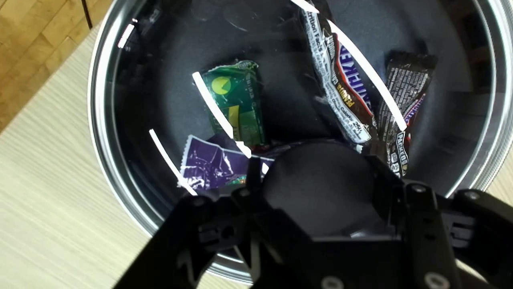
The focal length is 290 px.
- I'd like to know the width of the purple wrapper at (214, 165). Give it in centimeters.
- Close to 4.1 centimeters.
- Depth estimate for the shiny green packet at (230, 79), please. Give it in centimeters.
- I'd estimate 22.0 centimeters.
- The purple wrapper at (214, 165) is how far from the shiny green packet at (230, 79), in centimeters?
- Around 6.5 centimeters.
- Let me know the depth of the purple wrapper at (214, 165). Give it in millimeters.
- Looks like 207 millimeters.
